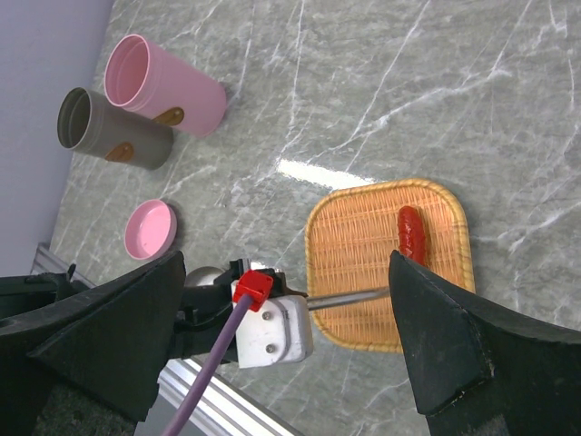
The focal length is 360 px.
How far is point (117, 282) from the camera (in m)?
0.107
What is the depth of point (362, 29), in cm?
49.7
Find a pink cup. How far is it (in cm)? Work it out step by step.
Location: (150, 82)
Endpoints: (150, 118), (180, 59)
Span in pixels = sqrt((180 - 150)^2 + (118 - 59)^2) = 66 px
Real span: about 9.8 cm
Depth = focal length * real span / span in pixels = 360 * 9.8 / 66 = 53.5 cm
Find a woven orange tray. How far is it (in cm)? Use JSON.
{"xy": [351, 238], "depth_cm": 46.2}
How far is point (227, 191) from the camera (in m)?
0.592
